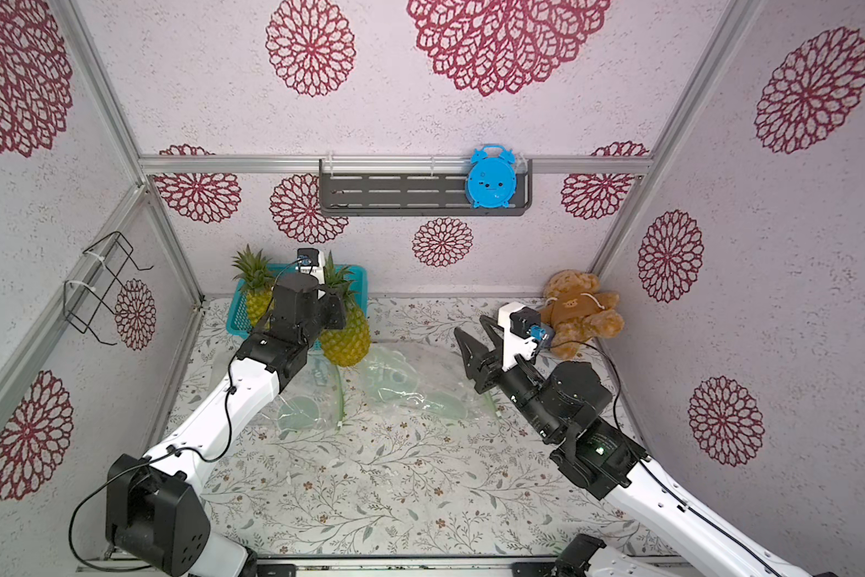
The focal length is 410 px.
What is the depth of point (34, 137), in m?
0.674
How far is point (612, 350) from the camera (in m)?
1.163
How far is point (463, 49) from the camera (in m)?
0.787
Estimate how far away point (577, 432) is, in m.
0.497
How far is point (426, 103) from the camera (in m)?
0.861
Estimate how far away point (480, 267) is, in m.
1.213
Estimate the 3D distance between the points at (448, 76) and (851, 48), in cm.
58.9
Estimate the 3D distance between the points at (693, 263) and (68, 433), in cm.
129.6
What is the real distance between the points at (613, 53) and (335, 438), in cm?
97.4
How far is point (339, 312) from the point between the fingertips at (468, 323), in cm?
22.1
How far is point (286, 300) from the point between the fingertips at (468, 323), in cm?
28.5
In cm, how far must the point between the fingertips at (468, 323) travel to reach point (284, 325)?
28.6
